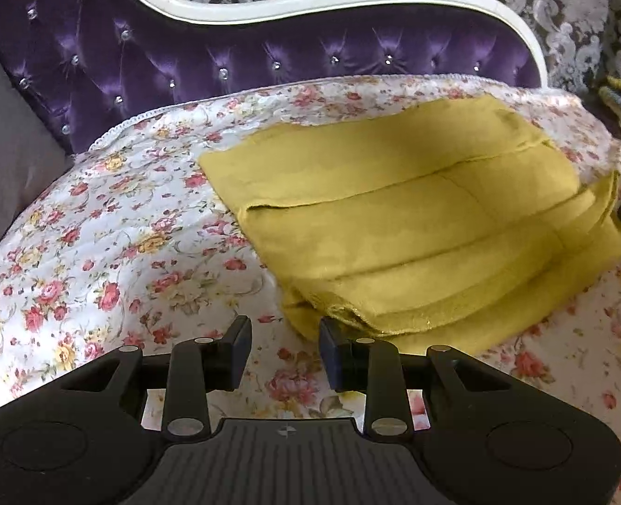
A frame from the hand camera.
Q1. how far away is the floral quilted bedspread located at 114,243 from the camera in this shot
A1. about 293 millimeters

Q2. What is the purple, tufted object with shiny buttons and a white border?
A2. A padded headboard

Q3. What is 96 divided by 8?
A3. 12

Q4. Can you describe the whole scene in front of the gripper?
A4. A mustard-yellow piece of fabric lies on a bed covered with a white, flower-patterned spread. Behind it is a tufted purple headboard with a white frame and shiny buttons, and part of a grey cushion shows at the left. The black gripper's two fingers are in the foreground.

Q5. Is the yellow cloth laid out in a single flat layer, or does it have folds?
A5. It has folds, with layers overlapping one another.

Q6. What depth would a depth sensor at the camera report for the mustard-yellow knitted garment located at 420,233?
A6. about 262 millimeters

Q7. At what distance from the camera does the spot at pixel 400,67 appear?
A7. about 541 millimeters

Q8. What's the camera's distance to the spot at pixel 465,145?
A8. about 368 millimeters

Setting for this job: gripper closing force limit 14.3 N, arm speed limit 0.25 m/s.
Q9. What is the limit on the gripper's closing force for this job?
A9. The gripper's closing force is limited to 14.3 N.

